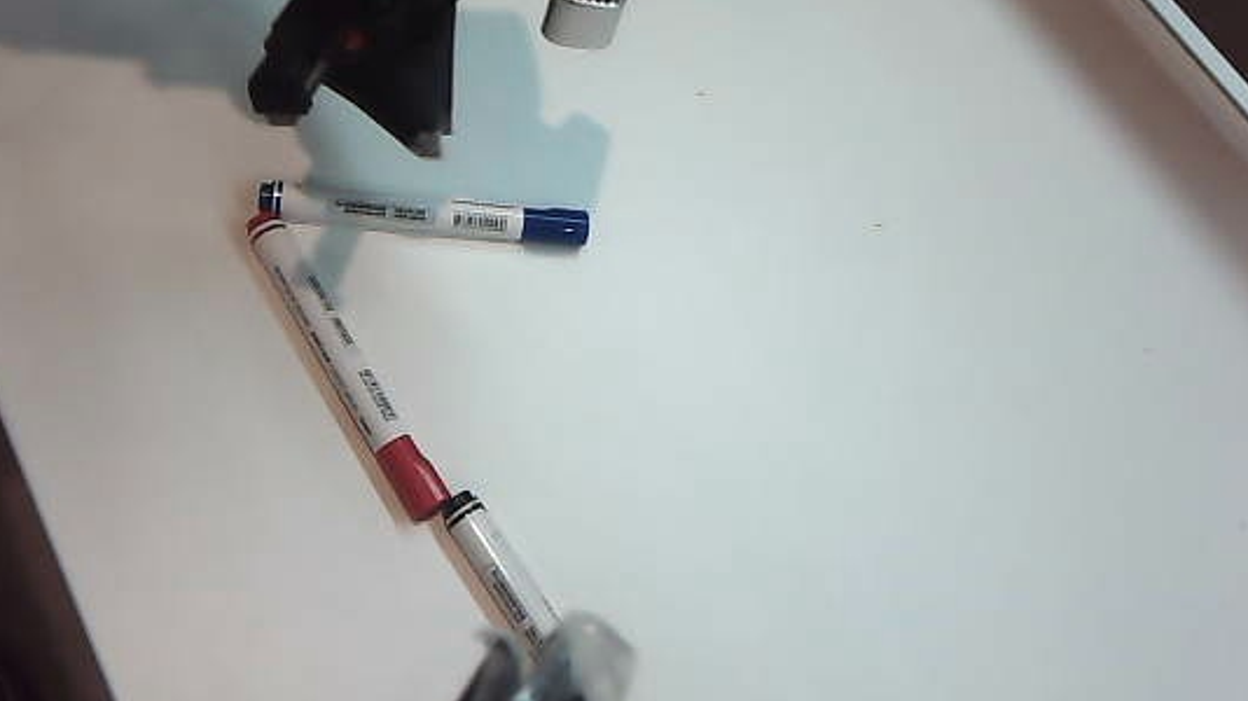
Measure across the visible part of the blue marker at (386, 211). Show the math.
Actual size ≈ 14.4 cm
Edges: (257, 199), (587, 230)
Apparent size = √((587 − 257)² + (230 − 199)²) = 331 px
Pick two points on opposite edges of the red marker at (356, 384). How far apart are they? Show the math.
Actual size ≈ 14.3 cm
Edges: (256, 219), (434, 513)
Apparent size = √((434 − 256)² + (513 − 219)²) = 344 px
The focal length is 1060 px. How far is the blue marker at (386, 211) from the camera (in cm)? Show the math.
Depth = focal length × actual size / apparent size = 1060 × 14.4 / 331 = 46.1 cm
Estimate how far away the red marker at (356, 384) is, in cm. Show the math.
Depth = focal length × actual size / apparent size = 1060 × 14.3 / 344 = 44.1 cm
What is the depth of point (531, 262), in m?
0.488
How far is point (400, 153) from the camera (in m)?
0.496
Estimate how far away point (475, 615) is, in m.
0.406
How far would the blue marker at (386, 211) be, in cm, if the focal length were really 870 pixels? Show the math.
Depth = focal length × actual size / apparent size = 870 × 14.4 / 331 = 37.8 cm
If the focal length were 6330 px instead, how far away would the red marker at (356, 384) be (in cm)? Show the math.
Depth = focal length × actual size / apparent size = 6330 × 14.3 / 344 = 263.1 cm
